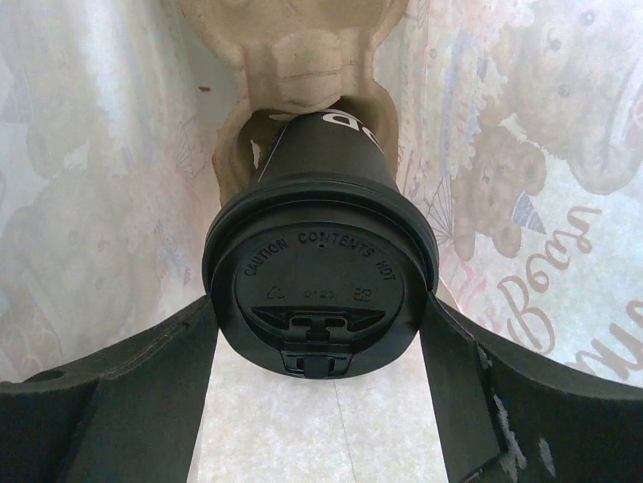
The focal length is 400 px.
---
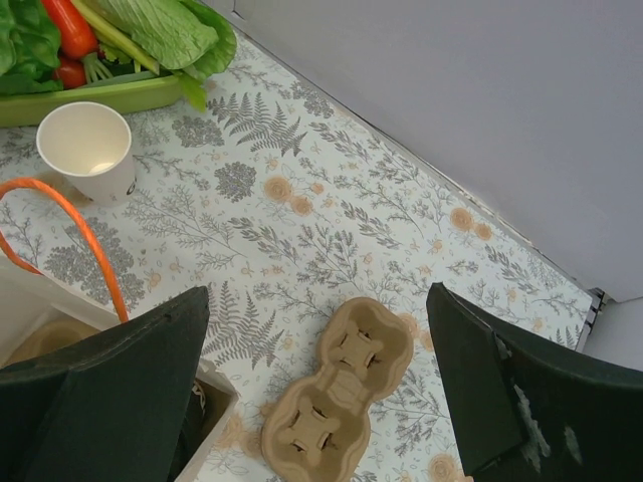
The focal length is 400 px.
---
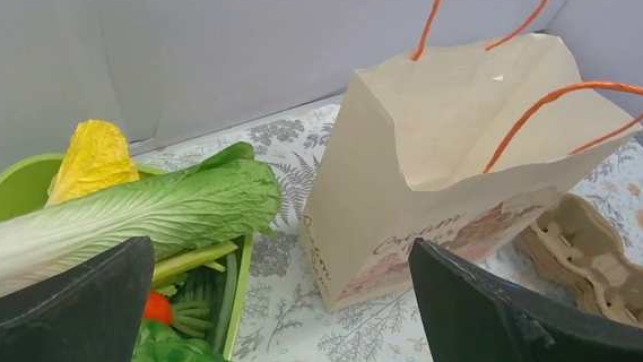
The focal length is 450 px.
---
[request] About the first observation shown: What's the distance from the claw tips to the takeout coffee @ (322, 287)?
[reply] 2.5 centimetres
